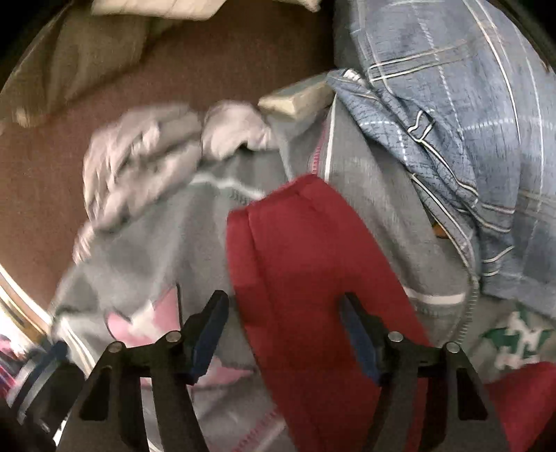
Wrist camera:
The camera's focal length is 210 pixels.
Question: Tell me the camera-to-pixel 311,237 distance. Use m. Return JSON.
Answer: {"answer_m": 0.11}

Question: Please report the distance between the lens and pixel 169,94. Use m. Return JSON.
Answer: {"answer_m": 0.20}

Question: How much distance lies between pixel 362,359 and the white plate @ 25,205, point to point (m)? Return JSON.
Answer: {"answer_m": null}

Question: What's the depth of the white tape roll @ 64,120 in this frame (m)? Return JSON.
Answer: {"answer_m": null}

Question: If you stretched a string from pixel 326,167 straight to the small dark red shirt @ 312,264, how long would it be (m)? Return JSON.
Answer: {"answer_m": 0.07}

